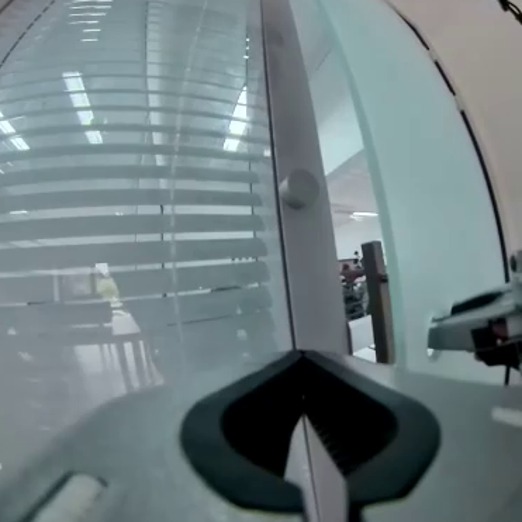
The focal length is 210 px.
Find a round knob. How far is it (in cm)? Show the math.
Location: (297, 189)
Edges: (280, 189), (318, 189)
Size in the image = 318 - 280 = 38 px
True size ~ 2.9 cm
Distance = focal length * true size / size in the image = 210 * 2.9 / 38 = 16.0 cm
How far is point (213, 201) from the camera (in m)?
0.137
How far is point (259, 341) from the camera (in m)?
0.138
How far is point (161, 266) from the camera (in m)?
0.123
